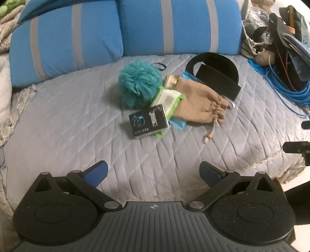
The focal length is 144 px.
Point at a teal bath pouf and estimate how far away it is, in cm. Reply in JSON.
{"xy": [139, 83], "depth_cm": 30.2}
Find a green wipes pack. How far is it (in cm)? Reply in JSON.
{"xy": [168, 99], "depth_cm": 30.7}
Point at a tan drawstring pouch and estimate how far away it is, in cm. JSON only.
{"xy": [201, 105], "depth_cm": 31.2}
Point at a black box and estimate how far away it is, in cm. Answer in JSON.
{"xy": [148, 121], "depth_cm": 28.4}
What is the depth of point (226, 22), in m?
0.475
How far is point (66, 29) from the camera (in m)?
0.408
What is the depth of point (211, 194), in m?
0.068
